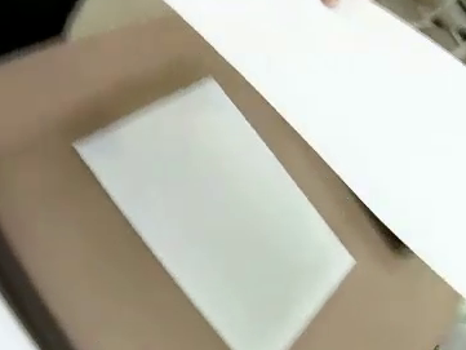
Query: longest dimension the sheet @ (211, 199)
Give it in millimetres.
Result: About 298 mm, I think.
